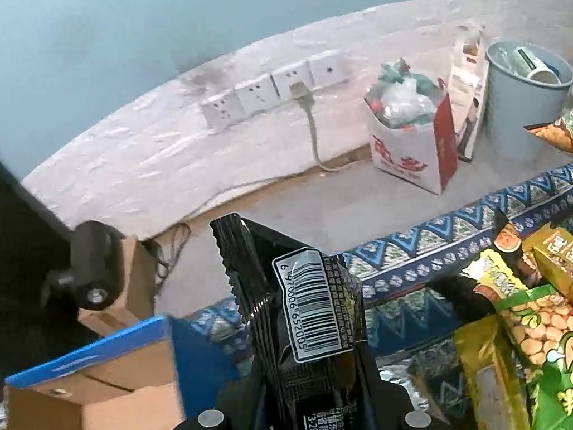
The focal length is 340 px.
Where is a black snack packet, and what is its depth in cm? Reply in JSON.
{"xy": [299, 298], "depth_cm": 9.8}
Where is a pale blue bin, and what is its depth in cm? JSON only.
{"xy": [519, 102], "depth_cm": 63.3}
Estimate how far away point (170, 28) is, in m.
0.506
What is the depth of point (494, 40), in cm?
67.4
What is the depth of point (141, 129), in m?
0.659
